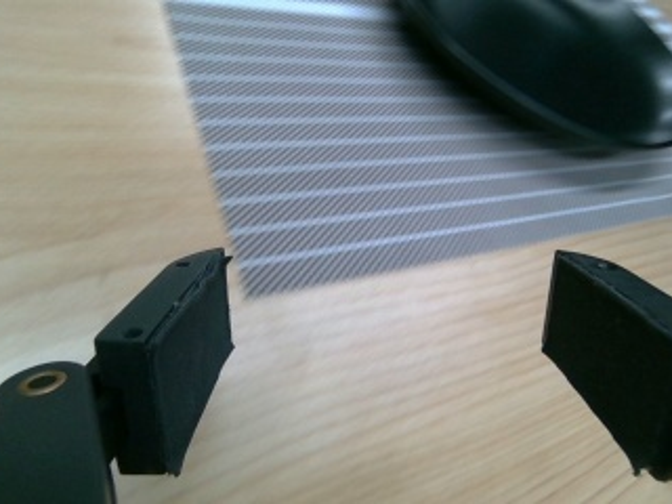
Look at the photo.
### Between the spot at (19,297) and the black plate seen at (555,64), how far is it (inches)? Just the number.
12

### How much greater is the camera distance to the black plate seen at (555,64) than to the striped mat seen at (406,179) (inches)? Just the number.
4

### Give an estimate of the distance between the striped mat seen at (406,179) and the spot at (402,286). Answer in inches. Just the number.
2

